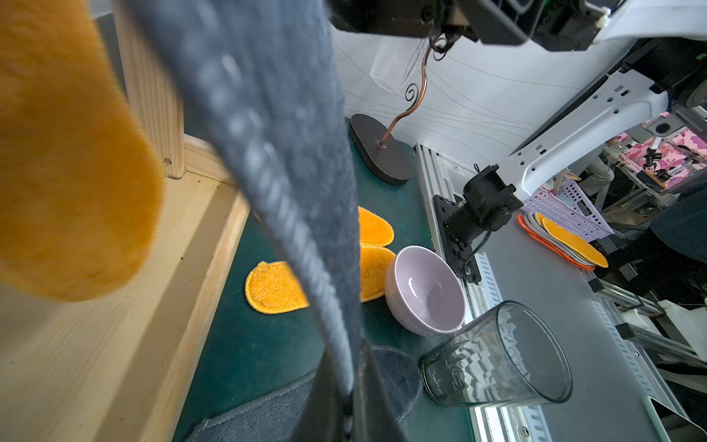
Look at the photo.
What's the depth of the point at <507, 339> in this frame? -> 25.5 cm
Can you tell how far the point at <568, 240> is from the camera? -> 66.4 cm
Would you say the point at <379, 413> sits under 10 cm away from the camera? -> yes
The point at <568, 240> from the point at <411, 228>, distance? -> 50.3 cm
